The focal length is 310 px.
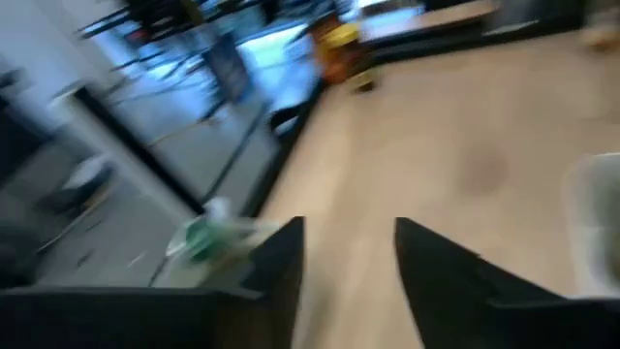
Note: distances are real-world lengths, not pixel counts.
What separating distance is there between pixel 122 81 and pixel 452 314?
4.705m

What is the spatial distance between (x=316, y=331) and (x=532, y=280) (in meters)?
0.192

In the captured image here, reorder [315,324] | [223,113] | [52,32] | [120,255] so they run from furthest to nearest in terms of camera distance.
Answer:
1. [52,32]
2. [223,113]
3. [120,255]
4. [315,324]

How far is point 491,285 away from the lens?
61 mm

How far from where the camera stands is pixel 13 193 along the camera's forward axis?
2.570 m

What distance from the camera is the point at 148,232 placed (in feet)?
6.546

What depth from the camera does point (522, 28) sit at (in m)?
0.464

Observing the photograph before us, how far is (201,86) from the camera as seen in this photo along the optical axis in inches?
135.47

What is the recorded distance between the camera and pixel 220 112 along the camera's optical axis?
2.837 metres

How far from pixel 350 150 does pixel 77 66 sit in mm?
4347

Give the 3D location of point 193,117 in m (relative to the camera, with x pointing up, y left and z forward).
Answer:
(0.572, 1.142, 2.984)

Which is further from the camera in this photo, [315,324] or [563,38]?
[563,38]

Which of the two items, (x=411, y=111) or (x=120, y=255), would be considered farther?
(x=120, y=255)

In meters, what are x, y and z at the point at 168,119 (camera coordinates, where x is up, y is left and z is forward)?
(0.590, 1.475, 3.178)

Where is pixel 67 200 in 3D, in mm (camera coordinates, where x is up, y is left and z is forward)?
(-177, 1933, 2441)

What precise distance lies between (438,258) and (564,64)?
1.571 feet

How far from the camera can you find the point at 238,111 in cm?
273.8

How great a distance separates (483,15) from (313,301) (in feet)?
1.789

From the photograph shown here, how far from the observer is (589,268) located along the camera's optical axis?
24.5 centimetres

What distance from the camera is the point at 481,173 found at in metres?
0.344

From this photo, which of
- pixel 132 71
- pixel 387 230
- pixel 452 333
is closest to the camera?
pixel 452 333

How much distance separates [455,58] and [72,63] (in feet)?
14.371

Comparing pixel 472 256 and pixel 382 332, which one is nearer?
pixel 472 256
